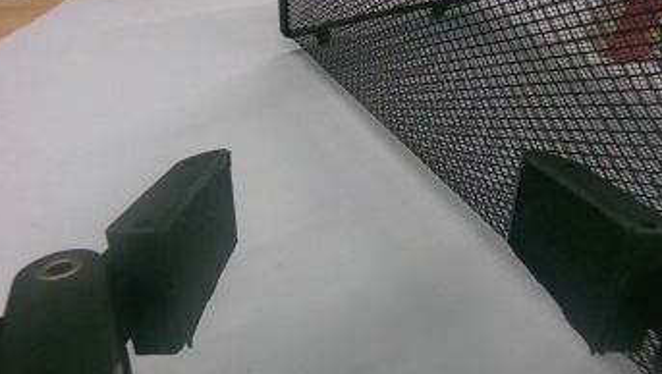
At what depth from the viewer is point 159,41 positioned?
301 mm

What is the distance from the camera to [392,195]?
19.5cm

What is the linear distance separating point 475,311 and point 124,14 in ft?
1.096

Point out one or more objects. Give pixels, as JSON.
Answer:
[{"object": "mesh wall", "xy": [518, 74]}]

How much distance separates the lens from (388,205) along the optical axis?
191 millimetres

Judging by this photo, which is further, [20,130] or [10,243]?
[20,130]

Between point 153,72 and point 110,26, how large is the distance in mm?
83

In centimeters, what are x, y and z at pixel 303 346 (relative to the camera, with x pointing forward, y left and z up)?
(14.2, 0.9, -5.4)

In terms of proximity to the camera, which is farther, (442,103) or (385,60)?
(385,60)

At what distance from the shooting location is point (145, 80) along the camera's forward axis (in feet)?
0.861

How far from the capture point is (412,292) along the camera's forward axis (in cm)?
15.8

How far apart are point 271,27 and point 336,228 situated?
20.6 centimetres

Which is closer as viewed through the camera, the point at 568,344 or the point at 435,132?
the point at 568,344

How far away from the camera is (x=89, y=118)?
232 mm

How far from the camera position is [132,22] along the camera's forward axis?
1.057 feet

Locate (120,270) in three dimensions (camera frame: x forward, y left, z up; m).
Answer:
(0.074, 0.037, -0.015)

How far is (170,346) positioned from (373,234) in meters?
0.112

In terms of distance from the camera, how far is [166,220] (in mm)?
75
